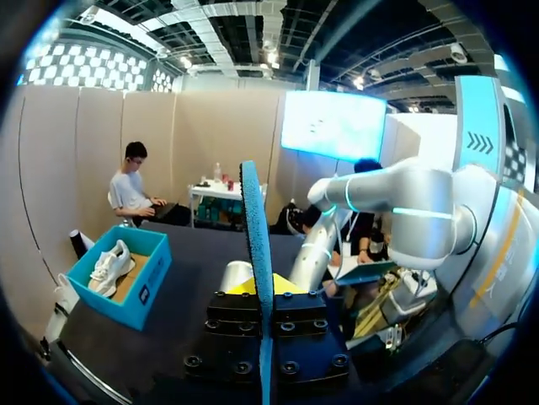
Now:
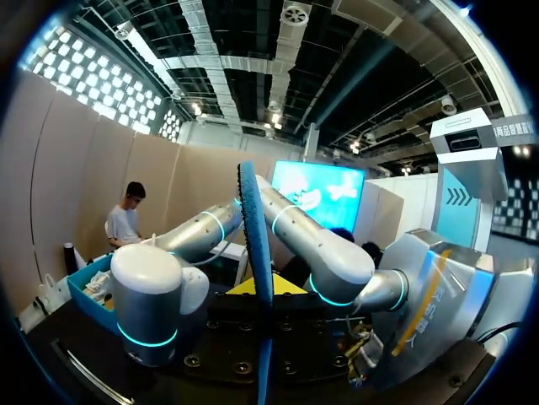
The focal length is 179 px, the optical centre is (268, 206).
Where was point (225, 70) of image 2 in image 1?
[210, 18]
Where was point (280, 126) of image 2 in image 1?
[278, 66]
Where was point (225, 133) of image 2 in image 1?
[220, 80]
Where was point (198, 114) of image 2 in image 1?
[188, 67]
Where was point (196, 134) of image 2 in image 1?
[190, 86]
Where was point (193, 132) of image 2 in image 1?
[186, 85]
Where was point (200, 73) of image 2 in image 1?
[183, 27]
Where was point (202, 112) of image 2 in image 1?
[192, 64]
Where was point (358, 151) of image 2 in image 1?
[362, 87]
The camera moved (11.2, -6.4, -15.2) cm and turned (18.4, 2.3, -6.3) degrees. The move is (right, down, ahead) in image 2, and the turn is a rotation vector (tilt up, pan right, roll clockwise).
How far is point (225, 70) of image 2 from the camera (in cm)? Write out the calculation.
Same point in image 1: (210, 18)
Lens distortion: too large to triangulate
Depth ~ 353.7 cm
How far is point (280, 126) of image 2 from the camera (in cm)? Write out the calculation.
Same point in image 1: (278, 66)
Lens distortion: too large to triangulate
Depth ~ 671.7 cm
